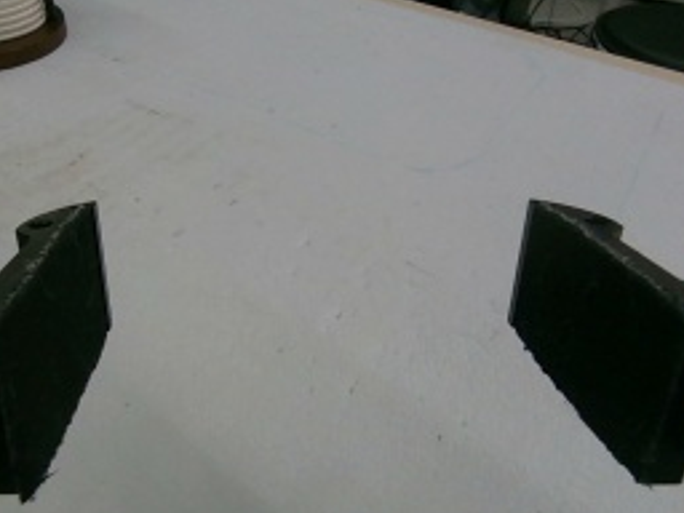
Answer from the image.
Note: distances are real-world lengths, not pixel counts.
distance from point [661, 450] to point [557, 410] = 12.8 cm
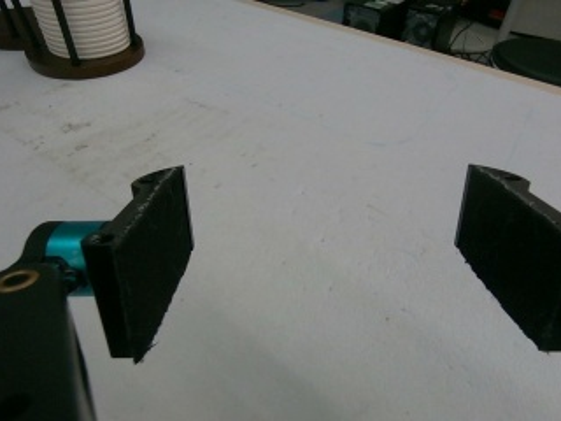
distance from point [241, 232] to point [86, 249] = 15.4 cm
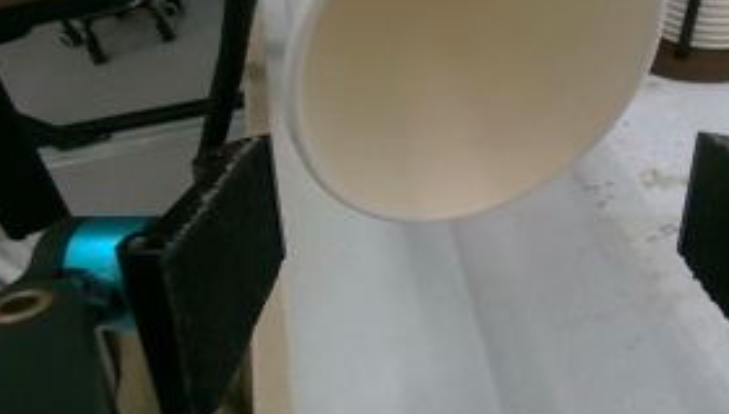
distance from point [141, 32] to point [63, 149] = 63.7 cm
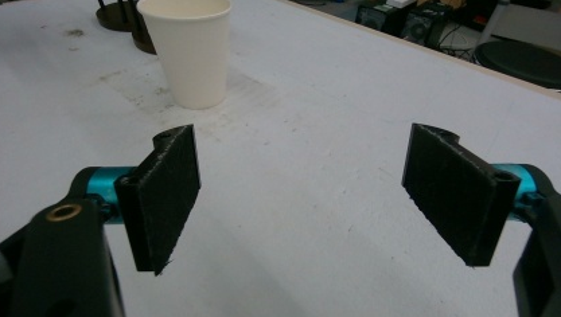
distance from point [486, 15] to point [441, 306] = 280.7 cm
